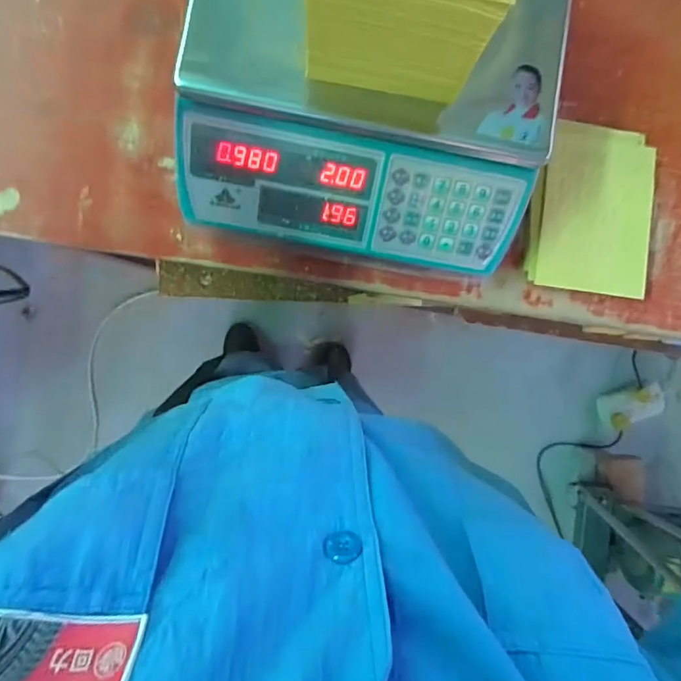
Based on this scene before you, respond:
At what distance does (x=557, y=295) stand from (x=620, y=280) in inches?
2.44

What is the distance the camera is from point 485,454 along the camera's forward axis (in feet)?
4.49

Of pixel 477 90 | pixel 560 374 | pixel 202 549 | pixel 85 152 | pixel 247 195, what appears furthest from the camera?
pixel 560 374

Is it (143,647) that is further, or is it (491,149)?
(491,149)

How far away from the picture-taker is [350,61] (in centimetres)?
30.2

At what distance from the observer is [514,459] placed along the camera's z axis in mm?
1353

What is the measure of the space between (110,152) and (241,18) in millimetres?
182

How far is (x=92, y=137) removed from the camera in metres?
0.42

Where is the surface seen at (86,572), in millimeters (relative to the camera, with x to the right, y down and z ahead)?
(-92, 83, 186)

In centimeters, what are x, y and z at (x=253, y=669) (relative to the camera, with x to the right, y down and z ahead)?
(-2.8, 10.7, 16.8)

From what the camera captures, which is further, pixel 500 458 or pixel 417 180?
pixel 500 458

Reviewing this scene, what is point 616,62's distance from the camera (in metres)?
0.43

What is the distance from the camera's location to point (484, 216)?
1.252 feet

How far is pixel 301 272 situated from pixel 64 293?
0.98 m

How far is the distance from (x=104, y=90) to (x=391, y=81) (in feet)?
0.93

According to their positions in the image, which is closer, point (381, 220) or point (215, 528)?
point (215, 528)

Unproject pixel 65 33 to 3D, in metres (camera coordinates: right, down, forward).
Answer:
(-0.255, -0.287, 0.411)

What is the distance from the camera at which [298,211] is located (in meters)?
0.39

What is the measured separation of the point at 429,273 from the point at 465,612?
0.987 feet

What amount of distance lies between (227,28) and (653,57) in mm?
438

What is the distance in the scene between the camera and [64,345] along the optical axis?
1.21 m

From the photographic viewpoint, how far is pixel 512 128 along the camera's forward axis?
13.15 inches

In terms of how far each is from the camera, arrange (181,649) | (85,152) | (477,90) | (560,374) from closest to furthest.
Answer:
(181,649) < (477,90) < (85,152) < (560,374)
